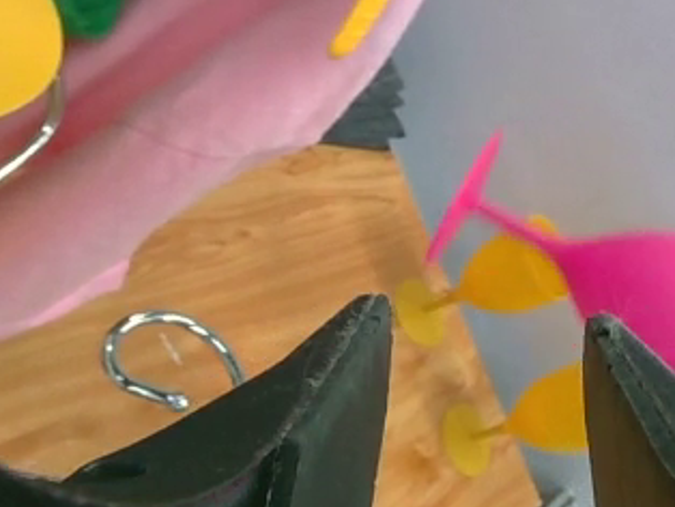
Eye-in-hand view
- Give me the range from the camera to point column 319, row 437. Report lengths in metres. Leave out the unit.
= 0.093
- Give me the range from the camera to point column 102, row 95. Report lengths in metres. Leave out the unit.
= 0.335
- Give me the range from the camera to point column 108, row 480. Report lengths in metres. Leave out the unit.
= 0.076
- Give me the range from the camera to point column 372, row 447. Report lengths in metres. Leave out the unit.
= 0.133
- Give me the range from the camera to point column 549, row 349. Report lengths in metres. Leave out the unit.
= 0.926
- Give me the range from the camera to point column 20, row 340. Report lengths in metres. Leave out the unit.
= 0.582
